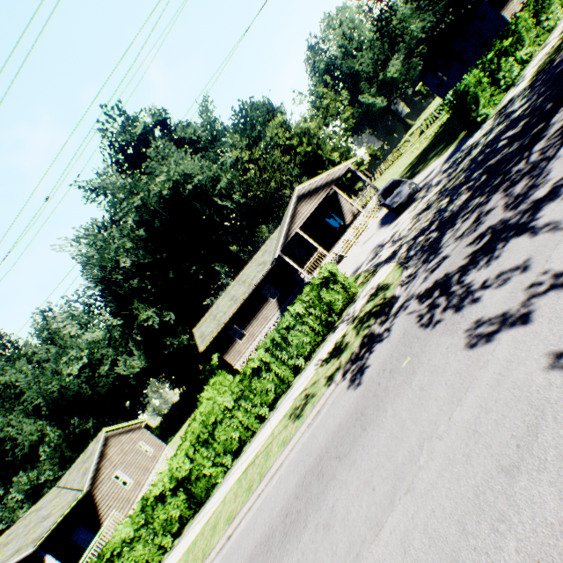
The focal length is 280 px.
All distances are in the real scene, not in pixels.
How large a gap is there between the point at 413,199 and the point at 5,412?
224 ft

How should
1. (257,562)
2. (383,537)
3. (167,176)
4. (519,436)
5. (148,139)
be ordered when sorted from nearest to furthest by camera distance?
1. (519,436)
2. (383,537)
3. (257,562)
4. (167,176)
5. (148,139)

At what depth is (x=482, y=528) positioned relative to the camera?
3223 millimetres

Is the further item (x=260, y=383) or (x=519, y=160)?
(x=260, y=383)

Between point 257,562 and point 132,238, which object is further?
point 132,238

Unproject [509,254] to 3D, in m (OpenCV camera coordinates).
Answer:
(4.89, -0.58, 6.04)

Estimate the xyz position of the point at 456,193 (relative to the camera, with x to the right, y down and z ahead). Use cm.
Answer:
(692, -345, 1110)

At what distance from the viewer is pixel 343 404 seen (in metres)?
7.66

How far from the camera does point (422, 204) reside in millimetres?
14406

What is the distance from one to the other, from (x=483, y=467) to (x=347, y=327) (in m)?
7.44

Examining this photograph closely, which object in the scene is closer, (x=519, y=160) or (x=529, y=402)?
(x=529, y=402)

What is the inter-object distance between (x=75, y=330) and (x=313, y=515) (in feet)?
136

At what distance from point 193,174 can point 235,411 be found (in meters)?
32.7

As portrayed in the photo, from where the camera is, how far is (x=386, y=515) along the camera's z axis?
4.33 metres

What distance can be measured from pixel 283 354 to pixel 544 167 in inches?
410

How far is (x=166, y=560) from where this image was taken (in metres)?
10.5

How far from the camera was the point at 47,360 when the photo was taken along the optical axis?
61250 millimetres

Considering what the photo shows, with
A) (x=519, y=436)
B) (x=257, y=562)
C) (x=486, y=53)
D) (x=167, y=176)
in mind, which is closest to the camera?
(x=519, y=436)

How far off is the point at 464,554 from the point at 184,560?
993 cm

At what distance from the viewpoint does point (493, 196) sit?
8422 mm

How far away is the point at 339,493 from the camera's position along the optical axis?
550 cm

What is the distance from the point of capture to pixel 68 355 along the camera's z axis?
171ft

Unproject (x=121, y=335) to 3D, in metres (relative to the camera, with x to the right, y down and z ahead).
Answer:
(-35.89, 12.16, 63.28)
